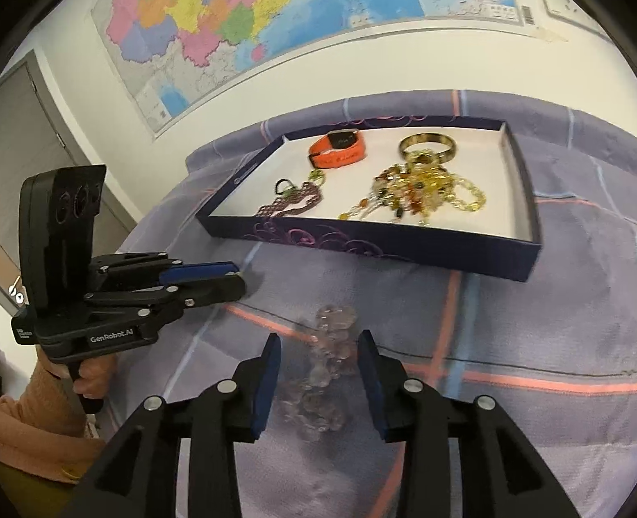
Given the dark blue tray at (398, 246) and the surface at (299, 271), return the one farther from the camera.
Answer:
The surface at (299, 271) is the more distant one.
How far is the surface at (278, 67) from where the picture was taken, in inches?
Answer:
That's 13.2 in.
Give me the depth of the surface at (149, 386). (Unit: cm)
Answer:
15.4 cm from the camera.
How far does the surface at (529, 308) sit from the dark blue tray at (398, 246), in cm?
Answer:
roughly 8.7 cm
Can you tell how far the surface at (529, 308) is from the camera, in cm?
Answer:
Around 9.8 cm.
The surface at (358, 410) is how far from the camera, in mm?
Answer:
The camera is 102 mm from the surface at (358, 410).
